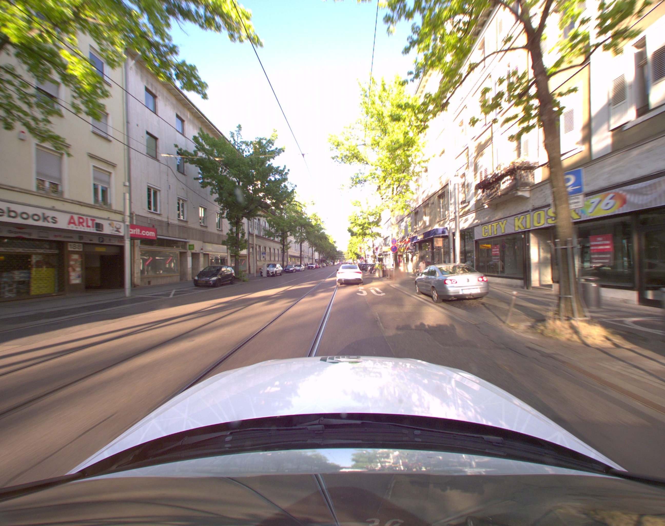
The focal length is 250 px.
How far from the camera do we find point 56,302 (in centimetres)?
1183

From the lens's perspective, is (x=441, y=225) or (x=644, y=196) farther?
(x=441, y=225)

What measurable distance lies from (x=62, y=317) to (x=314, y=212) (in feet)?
164

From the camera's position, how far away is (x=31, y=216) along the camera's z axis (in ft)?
33.0

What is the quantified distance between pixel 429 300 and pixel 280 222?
32.8m

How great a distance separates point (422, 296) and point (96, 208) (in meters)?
19.1

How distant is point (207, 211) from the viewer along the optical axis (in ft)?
86.8

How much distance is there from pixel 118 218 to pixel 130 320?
481 inches

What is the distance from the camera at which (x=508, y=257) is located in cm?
1600

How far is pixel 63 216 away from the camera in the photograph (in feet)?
36.7

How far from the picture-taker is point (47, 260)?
12401 millimetres

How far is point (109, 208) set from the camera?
15484 millimetres

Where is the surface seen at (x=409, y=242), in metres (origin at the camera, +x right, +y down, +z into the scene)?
(8.31, -2.12, 28.46)

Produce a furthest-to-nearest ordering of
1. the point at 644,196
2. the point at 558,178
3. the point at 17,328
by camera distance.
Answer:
the point at 17,328 → the point at 644,196 → the point at 558,178

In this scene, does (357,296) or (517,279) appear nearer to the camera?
(357,296)

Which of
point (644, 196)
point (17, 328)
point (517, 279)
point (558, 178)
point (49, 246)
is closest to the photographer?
point (558, 178)

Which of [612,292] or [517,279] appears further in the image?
[517,279]

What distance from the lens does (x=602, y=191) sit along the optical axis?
7899mm

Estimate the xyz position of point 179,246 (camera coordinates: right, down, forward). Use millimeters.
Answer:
(-14403, -1364, 22814)

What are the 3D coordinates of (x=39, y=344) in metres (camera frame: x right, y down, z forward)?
(-6.54, 1.80, 5.46)

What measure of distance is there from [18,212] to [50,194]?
361 cm

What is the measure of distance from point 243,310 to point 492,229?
13.4 m

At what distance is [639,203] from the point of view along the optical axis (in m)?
6.86
